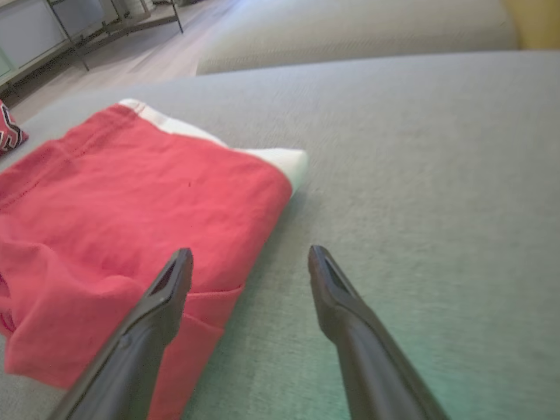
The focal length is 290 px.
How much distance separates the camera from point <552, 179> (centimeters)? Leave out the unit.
17.2
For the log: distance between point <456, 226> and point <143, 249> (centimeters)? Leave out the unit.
15.9
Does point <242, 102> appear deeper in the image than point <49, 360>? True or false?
true
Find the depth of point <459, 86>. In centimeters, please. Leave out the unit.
25.6
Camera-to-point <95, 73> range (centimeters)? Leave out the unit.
183.3
